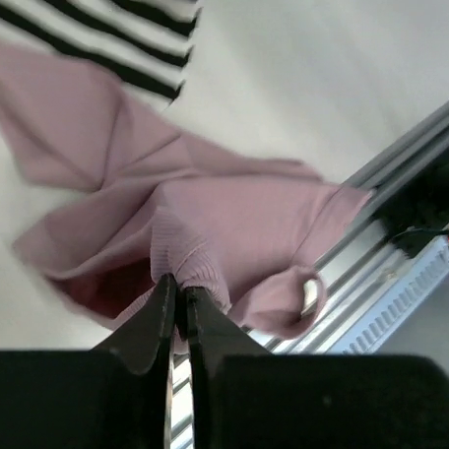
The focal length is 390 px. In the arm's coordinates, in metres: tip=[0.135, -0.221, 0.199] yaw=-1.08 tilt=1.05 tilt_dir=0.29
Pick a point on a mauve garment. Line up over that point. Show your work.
Mauve garment: at (239, 226)
Going straight down, the gripper lands at: (117, 289)
Gap right in the picture ~ 0.104 m
Gap up in the picture ~ 0.056 m
Picture right, in the arm's axes = (cos(yaw), sin(yaw)) = (cos(-1.08), sin(-1.08)) = (0.471, -0.882)
Picture up, in the arm's axes = (-sin(yaw), cos(yaw)) = (0.882, 0.471)
Move = gap right * picture right + gap up * picture up = 0.104 * (0.471, -0.882) + 0.056 * (0.882, 0.471) = (0.098, -0.065) m
Target = tip + move = (0.135, -0.221) + (0.098, -0.065) = (0.233, -0.286) m
Length of the move = sqrt(0.098**2 + (-0.065)**2) = 0.118 m
Lined up before moving (within 0.02 m)? 0.118 >= 0.02, so no
